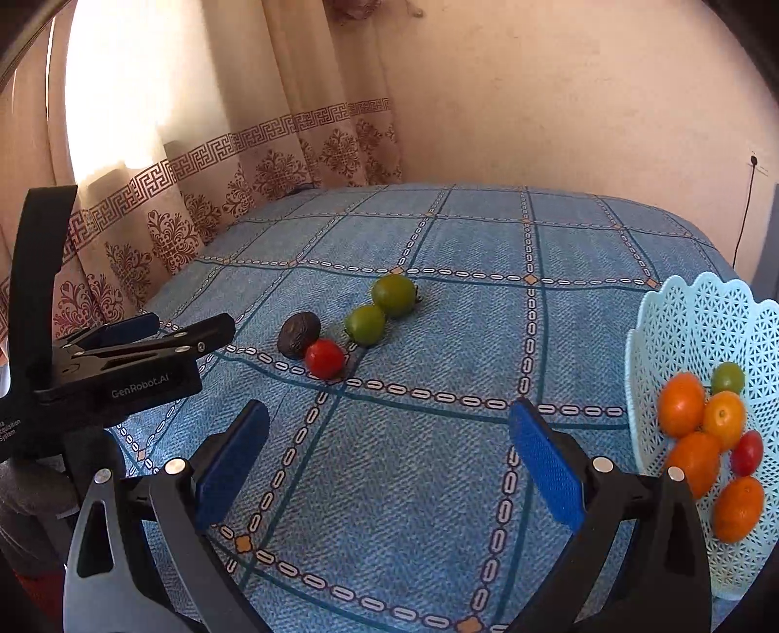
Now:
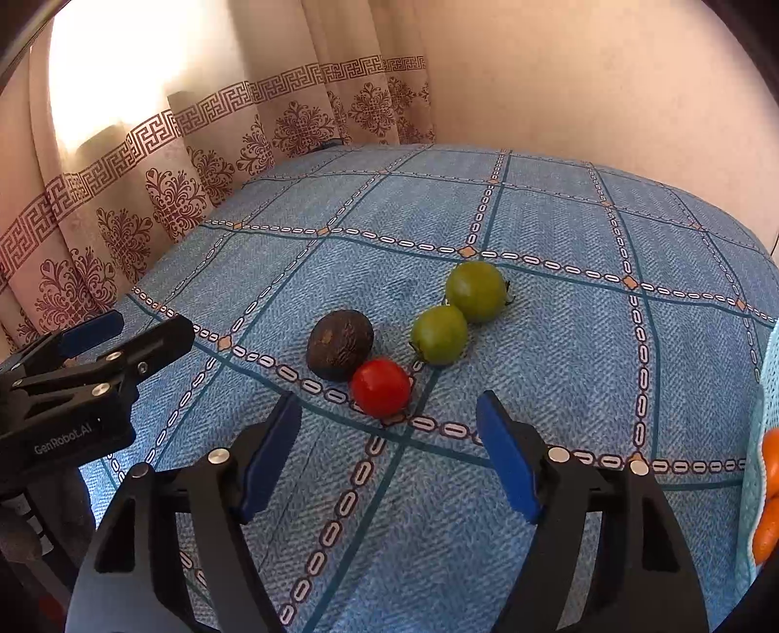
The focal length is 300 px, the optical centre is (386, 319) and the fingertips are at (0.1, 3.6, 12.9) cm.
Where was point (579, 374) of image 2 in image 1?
[470, 345]
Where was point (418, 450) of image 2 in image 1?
[349, 398]
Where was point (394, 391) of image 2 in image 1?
[330, 360]
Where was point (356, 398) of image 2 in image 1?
[309, 369]
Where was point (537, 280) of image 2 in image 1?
[448, 286]
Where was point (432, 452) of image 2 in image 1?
[358, 399]
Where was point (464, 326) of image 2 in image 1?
[382, 319]
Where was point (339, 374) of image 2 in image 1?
[299, 355]
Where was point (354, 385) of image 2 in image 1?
[306, 359]
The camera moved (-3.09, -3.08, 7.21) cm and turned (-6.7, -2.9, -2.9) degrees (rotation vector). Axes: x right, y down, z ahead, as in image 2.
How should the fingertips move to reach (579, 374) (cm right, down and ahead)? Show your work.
Match in image 1: (470, 345)
Lens distortion: too large to triangulate
Estimated depth ≈ 13.0 cm
Right of the camera ≈ 10.0 cm
Down from the camera ≈ 2.8 cm
Offset = (right, down, depth) - fingertips = (10.0, 2.8, 13.0) - (0.1, 3.6, 12.9) = (9.9, -0.8, 0.1) cm
If I closed now, would that point be between the fingertips? no
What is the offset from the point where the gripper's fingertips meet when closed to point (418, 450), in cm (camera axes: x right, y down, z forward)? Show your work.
Match in image 1: (349, 398)
Lens distortion: too large to triangulate
Estimated depth ≈ 12.6 cm
Right of the camera ≈ 1.5 cm
Down from the camera ≈ 5.9 cm
Offset = (right, down, depth) - fingertips = (1.5, 5.9, 12.6) - (0.1, 3.6, 12.9) = (1.4, 2.3, -0.3) cm
If I closed now, would that point be between the fingertips? no
